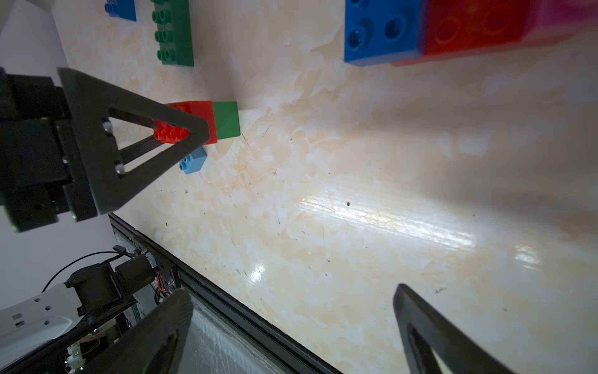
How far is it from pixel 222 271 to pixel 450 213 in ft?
0.96

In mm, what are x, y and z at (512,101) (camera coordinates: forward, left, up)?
(102, -108, 36)

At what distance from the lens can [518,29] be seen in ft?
0.27

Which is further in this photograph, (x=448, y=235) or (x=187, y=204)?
(x=187, y=204)

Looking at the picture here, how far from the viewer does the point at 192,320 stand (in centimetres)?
42.8

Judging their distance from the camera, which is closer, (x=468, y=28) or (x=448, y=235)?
(x=468, y=28)

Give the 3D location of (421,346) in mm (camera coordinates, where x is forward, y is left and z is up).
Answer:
(81, -50, -60)

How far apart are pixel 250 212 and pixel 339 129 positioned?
136 mm

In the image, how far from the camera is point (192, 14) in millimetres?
215

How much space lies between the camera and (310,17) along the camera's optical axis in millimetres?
147

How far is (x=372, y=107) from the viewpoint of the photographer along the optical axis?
5.47 inches

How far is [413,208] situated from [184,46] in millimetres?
258

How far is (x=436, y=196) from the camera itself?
0.13m

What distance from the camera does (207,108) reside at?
7.22 inches

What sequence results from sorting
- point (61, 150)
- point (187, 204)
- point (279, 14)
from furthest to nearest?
1. point (187, 204)
2. point (279, 14)
3. point (61, 150)

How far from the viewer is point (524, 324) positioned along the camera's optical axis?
0.12 meters

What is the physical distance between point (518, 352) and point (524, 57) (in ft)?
0.51

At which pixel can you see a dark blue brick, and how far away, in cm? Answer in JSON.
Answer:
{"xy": [382, 32], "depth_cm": 8.8}
